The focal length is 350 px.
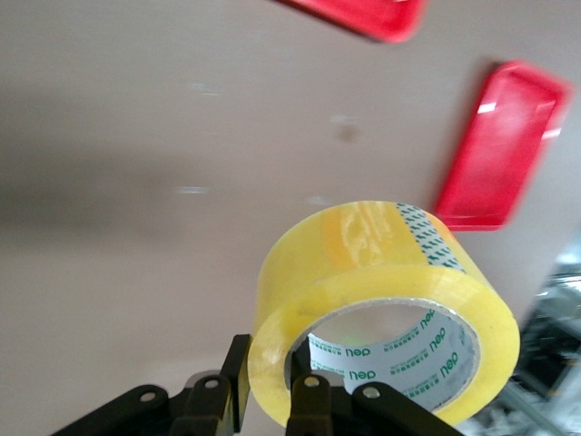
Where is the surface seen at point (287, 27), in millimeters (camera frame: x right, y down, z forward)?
(-8, -241, 434)

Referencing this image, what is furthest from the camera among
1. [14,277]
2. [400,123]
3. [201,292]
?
[400,123]

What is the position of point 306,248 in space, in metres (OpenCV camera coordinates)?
(0.005, 0.011, 0.141)

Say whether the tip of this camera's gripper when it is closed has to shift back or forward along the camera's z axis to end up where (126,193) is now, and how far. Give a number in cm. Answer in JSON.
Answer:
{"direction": "forward", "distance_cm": 26.0}

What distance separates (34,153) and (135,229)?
0.136 m

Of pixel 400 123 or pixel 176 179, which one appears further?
pixel 400 123

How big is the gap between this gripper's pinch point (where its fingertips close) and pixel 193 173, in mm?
338

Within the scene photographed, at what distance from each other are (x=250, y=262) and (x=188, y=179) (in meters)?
0.175

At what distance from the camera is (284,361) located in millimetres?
137

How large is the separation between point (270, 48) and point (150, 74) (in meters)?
0.148

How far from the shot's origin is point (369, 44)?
0.500 m

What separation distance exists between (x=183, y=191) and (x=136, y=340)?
0.243 metres

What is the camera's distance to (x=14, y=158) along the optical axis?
13.98 inches

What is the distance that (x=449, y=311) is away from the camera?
0.127m

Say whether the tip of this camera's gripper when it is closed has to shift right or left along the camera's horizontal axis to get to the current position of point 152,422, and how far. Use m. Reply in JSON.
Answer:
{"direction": "left", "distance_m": 0.032}

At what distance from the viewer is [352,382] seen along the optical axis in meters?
0.177

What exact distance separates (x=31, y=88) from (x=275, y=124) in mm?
272

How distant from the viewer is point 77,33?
337 mm

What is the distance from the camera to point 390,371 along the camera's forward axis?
7.04 inches

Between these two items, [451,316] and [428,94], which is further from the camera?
[428,94]

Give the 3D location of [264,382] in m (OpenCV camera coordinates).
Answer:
(-0.012, 0.065, 0.142)

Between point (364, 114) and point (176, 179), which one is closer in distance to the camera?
point (176, 179)

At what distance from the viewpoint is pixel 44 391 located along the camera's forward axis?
48.4 centimetres

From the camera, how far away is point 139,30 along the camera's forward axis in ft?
1.181

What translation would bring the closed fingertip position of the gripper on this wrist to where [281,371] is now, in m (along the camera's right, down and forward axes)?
(0.006, -0.003, -0.025)

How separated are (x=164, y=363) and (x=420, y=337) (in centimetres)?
50.5

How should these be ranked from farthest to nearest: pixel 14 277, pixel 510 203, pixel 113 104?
pixel 510 203 > pixel 14 277 > pixel 113 104
